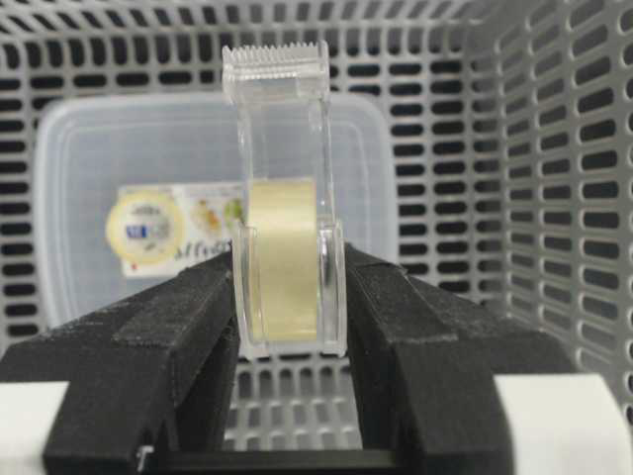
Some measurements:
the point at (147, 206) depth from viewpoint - 36.5 cm.
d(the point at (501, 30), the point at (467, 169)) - 9.9 cm.
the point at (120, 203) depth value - 36.0 cm.
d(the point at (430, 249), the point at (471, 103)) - 11.1 cm.
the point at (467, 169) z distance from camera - 46.1 cm.
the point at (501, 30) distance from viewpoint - 42.5 cm.
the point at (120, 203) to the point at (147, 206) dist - 1.6 cm.
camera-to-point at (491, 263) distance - 46.7 cm.
